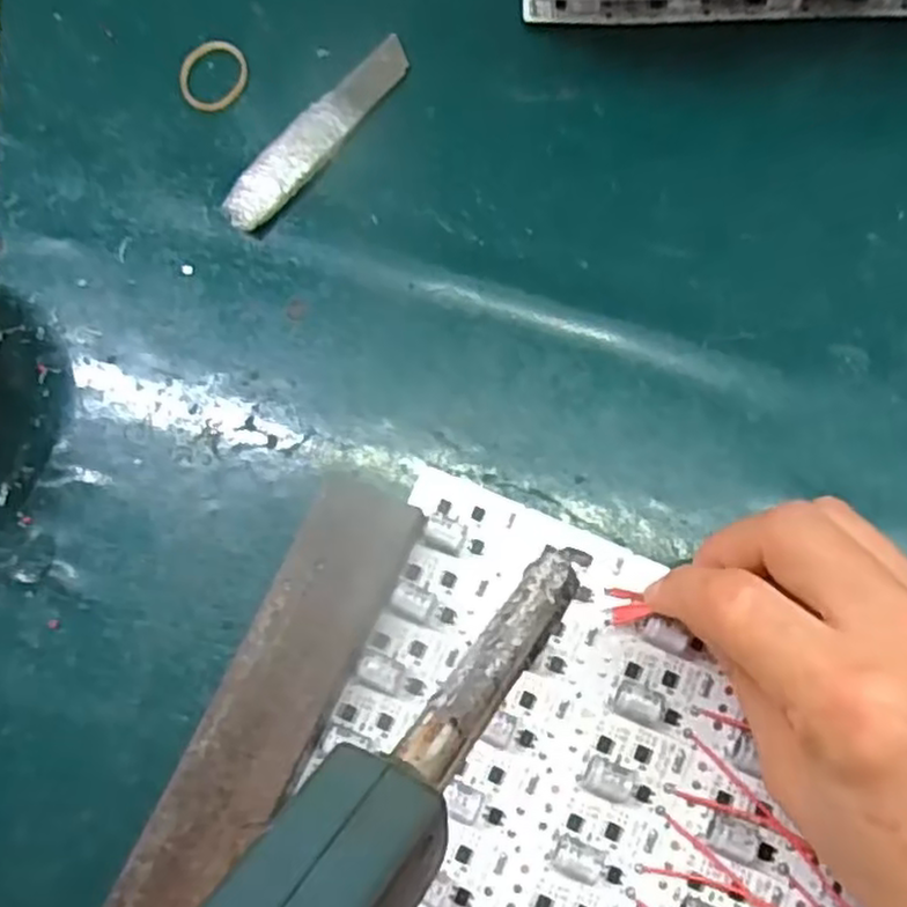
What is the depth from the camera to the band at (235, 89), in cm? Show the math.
Edge pixels: (213, 40), (213, 113)
True size across the line of sight: about 3.1 cm
Size in the image = 113 - 40 = 73 px
Focal length: about 810 px
Depth = focal length * true size / size in the image = 810 * 3.1 / 73 = 34.4 cm
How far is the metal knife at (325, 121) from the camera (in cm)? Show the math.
Edge pixels: (229, 222), (403, 48)
True size across the line of sight: about 10.0 cm
Size in the image = sqrt((403 - 229)^2 + (222 - 48)^2) = 246 px
Depth = focal length * true size / size in the image = 810 * 10.0 / 246 = 32.9 cm
